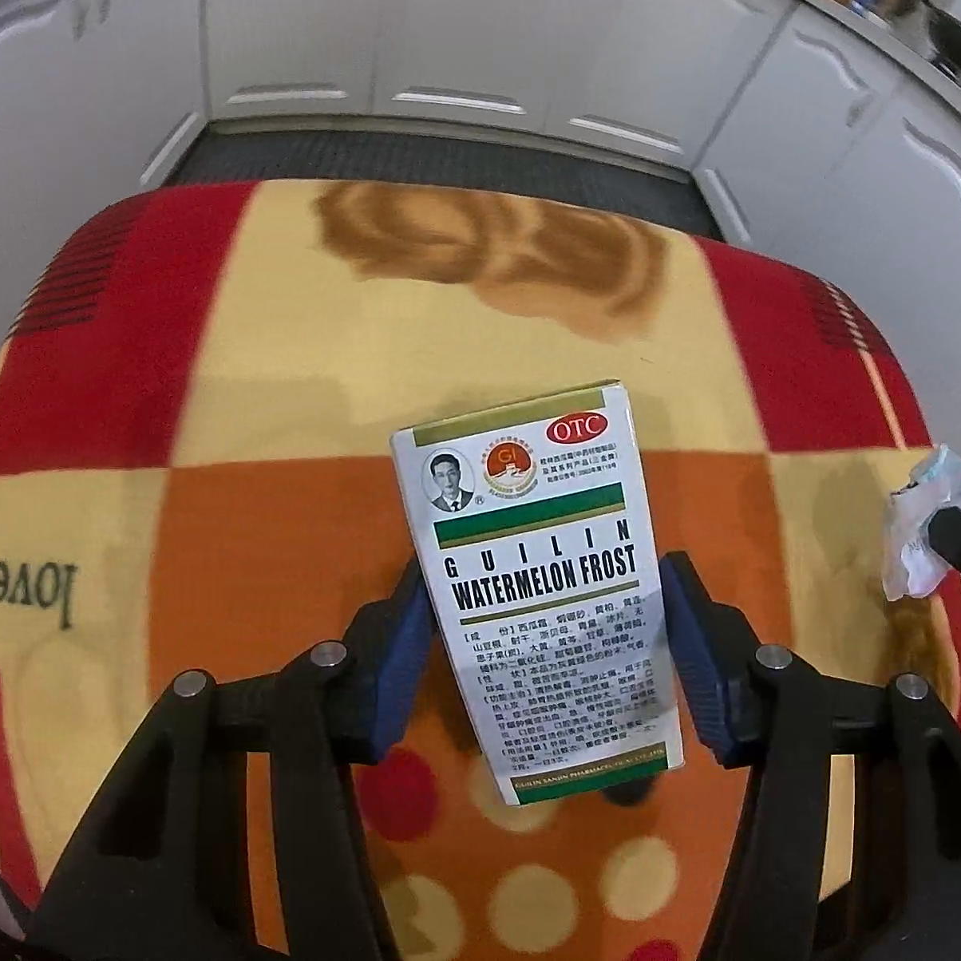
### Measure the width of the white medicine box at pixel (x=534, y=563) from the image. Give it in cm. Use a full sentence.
In reality, the white medicine box at pixel (x=534, y=563) is 5.2 centimeters wide.

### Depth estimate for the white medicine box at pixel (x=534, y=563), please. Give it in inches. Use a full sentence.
Measured from the camera, the white medicine box at pixel (x=534, y=563) is 4.1 inches away.

